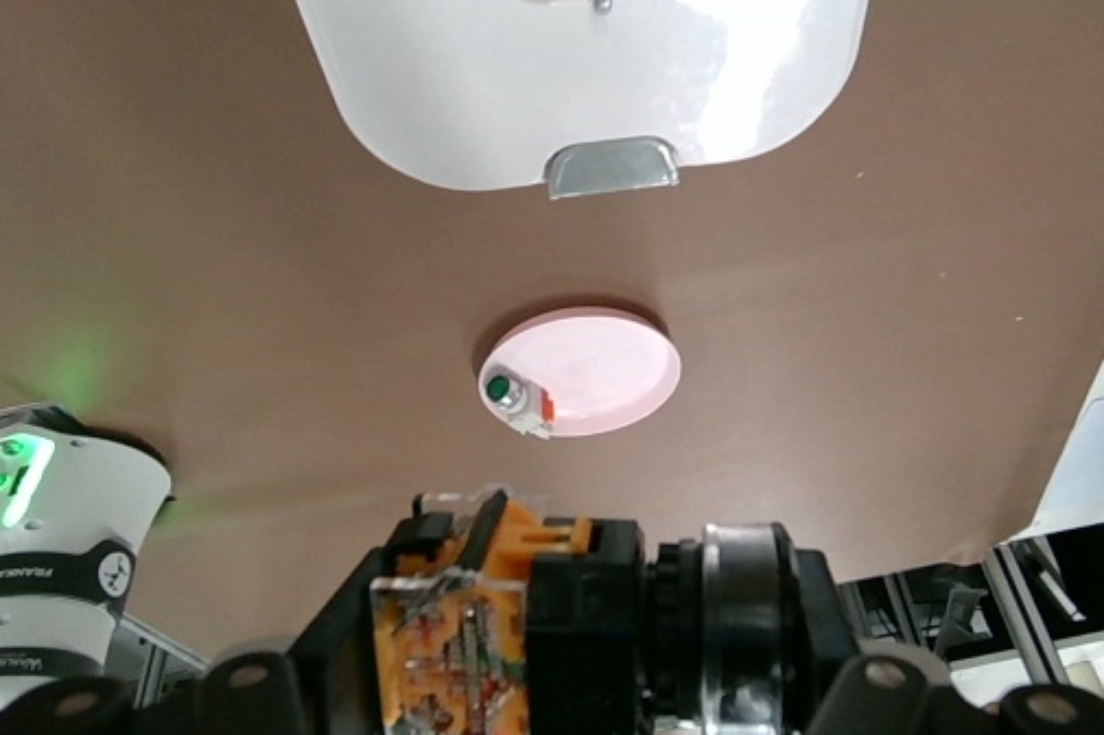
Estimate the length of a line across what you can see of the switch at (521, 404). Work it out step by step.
Real size ≈ 7.1 cm
Edge pixels: (483, 388), (550, 417)
Apparent size = √((550 − 483)² + (417 − 388)²) = 73 px
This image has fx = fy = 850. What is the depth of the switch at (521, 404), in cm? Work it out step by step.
Distance = focal length × real size / apparent size = 850 × 7.1 / 73 = 82.7 cm
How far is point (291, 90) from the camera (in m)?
0.525
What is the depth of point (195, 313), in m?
0.658
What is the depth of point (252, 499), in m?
0.871
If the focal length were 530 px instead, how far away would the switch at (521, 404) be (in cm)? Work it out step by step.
Distance = focal length × real size / apparent size = 530 × 7.1 / 73 = 51.5 cm
